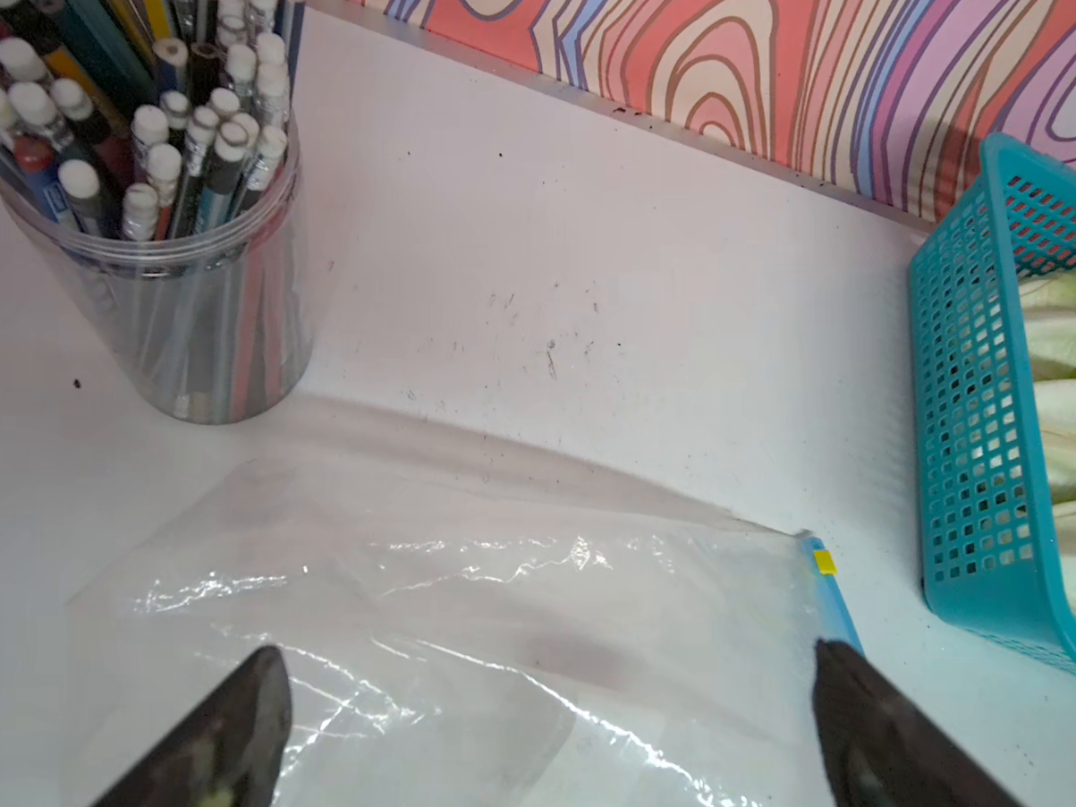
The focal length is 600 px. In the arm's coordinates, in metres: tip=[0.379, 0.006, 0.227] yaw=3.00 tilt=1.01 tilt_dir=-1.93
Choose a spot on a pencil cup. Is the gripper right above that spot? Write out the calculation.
Pencil cup: at (190, 304)
Going straight down, the gripper lands at: (393, 694)
Offset right in the image ≈ -0.093 m
Offset up in the image ≈ 0.109 m
Image right, in the arm's axes = (cos(yaw), sin(yaw)) = (cos(3.00), sin(3.00)) = (-0.990, 0.141)
Image up, in the arm's axes = (-sin(yaw), cos(yaw)) = (-0.141, -0.990)
Move = offset right × image right + offset up × image up = -0.093 × (-0.990, 0.141) + 0.109 × (-0.141, -0.990) = (0.077, -0.121) m
Goal = tip + move = (0.379, 0.006) + (0.077, -0.121) = (0.456, -0.115) m
Distance to move = √(0.077² + (-0.121)²) = 0.143 m
Lined up (within 0.02 m)? 0.143 ≥ 0.02, so no
